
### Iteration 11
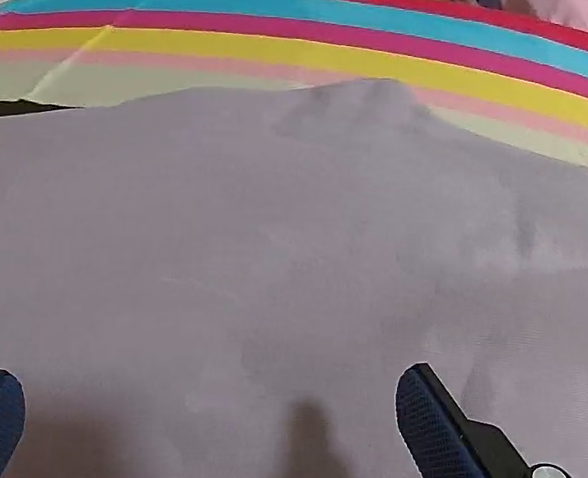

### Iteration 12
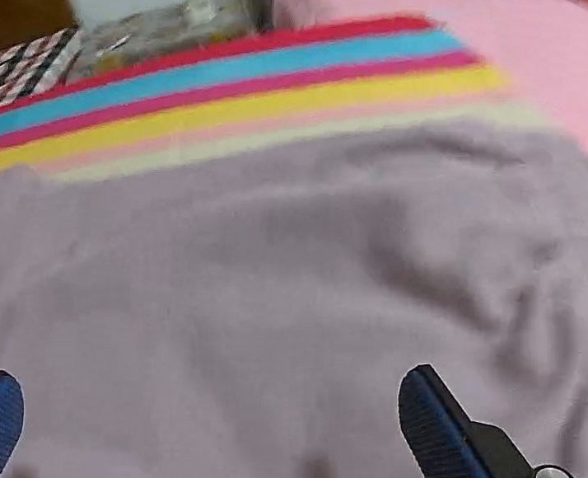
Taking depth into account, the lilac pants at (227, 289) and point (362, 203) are eight centimetres apart.
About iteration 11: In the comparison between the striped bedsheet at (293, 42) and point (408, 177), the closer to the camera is point (408, 177).
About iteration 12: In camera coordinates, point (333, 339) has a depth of twenty centimetres.
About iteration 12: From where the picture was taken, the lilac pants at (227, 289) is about twenty-three centimetres away.
